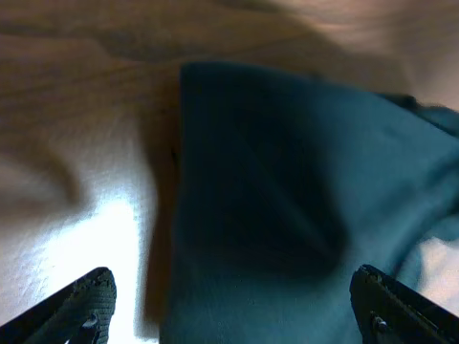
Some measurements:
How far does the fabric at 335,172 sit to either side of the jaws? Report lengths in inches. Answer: Close to 2.1in right.
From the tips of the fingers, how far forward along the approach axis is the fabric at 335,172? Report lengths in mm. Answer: That'd be 74mm.
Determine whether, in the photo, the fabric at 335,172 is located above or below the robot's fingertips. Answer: The fabric at 335,172 appears above the robot's fingertips in the photo.
